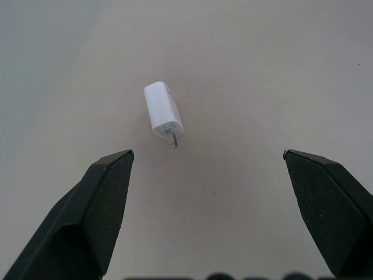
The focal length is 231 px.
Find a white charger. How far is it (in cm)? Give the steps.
Location: (163, 114)
Edge pixels: (153, 83), (173, 144)
Size in pixels = √((173 - 153)² + (144 - 83)²) = 64 px
True size ≈ 5.4 cm
Depth = focal length · true size / size in pixels = 231 · 5.4 / 64 = 19.5 cm
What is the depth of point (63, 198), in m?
0.063
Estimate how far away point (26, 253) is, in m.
0.054
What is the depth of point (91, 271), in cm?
6.6
